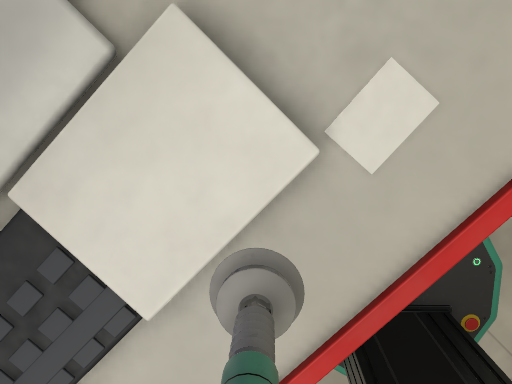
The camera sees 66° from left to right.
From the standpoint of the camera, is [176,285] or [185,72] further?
[176,285]

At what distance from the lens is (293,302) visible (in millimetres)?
170

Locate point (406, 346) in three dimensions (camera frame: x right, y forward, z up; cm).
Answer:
(32.3, 83.8, -33.2)

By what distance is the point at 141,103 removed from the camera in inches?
14.97

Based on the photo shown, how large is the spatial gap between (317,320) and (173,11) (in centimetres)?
36.2

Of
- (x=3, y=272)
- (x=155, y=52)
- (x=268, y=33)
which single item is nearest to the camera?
(x=155, y=52)

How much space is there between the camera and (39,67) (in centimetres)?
39.3

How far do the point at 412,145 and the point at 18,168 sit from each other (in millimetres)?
422

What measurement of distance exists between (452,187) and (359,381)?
0.52 metres

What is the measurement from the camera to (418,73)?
0.40 meters

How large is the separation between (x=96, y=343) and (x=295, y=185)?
28.5 cm

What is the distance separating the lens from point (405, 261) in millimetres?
437

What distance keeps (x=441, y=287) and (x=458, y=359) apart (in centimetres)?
22.7

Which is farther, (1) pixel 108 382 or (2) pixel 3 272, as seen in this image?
(1) pixel 108 382

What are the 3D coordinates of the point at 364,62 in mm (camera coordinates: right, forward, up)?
(111, 399, 132)

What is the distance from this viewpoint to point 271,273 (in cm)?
16.8

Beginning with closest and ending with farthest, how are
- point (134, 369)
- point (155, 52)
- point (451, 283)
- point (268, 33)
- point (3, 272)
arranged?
point (155, 52)
point (268, 33)
point (3, 272)
point (134, 369)
point (451, 283)

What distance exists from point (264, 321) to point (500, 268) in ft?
3.40

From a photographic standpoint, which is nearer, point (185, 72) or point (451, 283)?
point (185, 72)

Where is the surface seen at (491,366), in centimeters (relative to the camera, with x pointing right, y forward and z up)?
(46.4, 77.0, -34.4)

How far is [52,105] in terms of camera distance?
1.312ft

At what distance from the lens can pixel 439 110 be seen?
40.5cm

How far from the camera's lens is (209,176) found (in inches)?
15.36
